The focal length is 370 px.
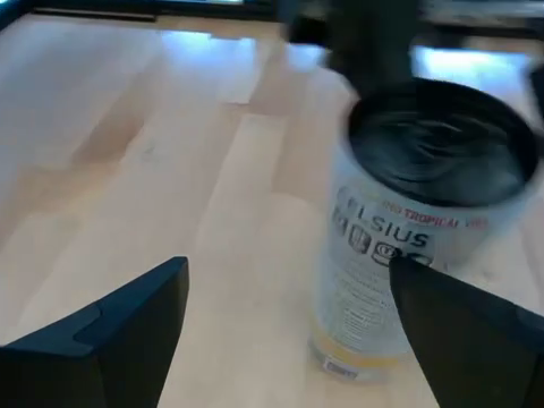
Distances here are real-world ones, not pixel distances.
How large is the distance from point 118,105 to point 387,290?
1.117ft

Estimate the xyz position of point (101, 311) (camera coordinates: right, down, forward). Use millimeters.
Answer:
(-33, 21, 68)

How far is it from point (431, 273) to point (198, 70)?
38.6cm

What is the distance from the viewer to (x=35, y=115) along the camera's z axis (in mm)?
367

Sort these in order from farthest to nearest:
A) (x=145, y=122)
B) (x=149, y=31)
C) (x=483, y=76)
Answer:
(x=149, y=31), (x=483, y=76), (x=145, y=122)

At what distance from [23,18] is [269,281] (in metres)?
0.55

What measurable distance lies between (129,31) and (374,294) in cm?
49.2

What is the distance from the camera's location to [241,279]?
0.806ft

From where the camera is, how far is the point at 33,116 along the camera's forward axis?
0.36 metres

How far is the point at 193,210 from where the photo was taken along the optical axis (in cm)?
28.5

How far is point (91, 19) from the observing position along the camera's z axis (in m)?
0.51

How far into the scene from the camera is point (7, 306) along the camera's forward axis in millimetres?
232

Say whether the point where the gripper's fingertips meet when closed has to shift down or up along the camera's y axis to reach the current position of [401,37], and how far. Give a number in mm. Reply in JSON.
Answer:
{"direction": "up", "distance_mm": 85}

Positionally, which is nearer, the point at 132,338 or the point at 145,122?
the point at 132,338

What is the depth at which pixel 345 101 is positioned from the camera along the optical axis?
376mm

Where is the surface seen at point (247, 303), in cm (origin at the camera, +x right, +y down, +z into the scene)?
(-1.6, 6.4, 23.5)

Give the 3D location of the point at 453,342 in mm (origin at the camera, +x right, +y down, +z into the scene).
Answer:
(39, 30, 80)

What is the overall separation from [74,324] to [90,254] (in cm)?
21.8

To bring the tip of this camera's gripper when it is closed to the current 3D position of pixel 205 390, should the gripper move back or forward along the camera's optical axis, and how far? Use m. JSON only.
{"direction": "forward", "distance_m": 0.091}

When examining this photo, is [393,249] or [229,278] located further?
[229,278]

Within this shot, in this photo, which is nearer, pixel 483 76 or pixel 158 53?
pixel 483 76

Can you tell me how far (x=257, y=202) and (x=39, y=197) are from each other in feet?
0.59

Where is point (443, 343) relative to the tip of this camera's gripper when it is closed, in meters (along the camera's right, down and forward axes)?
(0.034, 0.011, -0.026)

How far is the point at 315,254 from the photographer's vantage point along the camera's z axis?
259mm

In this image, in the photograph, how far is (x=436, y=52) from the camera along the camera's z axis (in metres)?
0.44

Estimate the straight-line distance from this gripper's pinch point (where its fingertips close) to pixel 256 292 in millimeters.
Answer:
136

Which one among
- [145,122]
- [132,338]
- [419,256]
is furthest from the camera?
[145,122]
